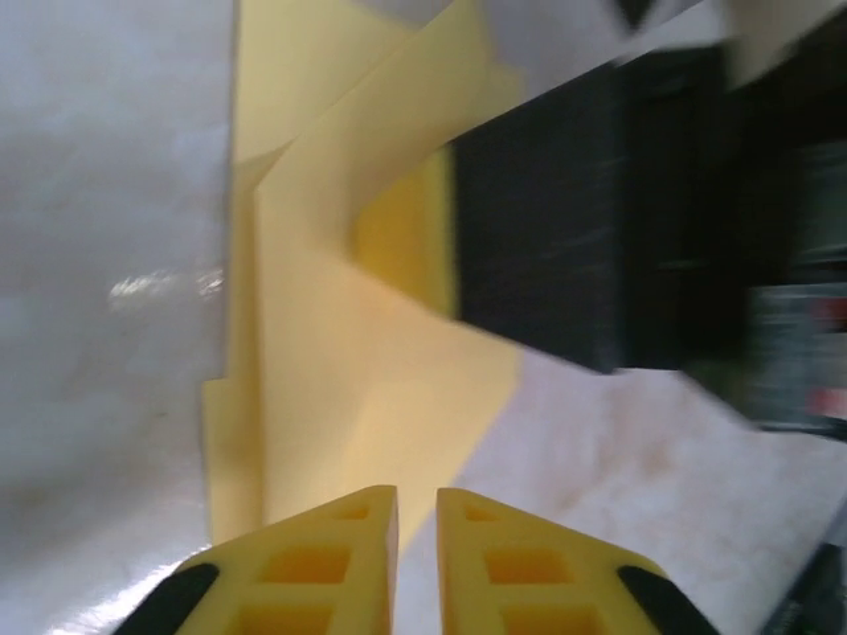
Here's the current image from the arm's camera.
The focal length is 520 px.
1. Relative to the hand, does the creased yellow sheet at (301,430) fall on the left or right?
left
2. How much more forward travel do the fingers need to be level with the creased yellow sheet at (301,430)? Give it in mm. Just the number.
36
